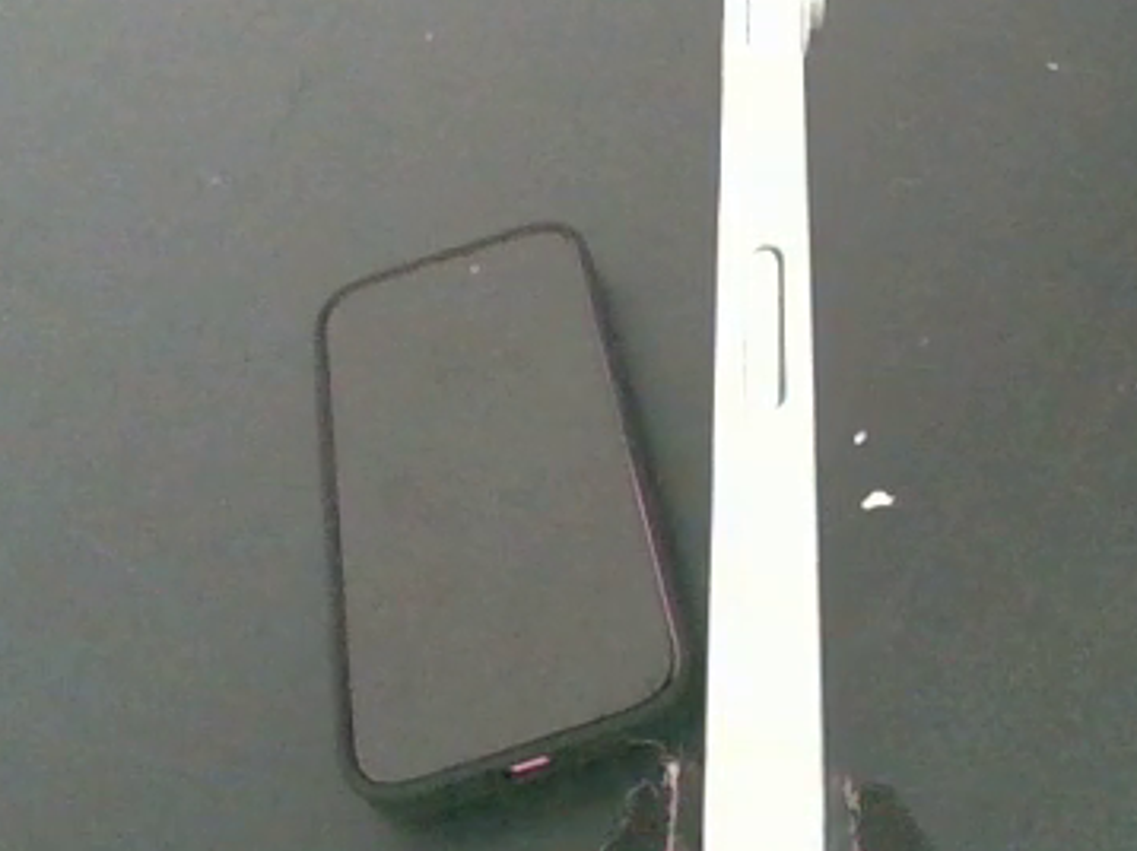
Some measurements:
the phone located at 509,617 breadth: 3 in
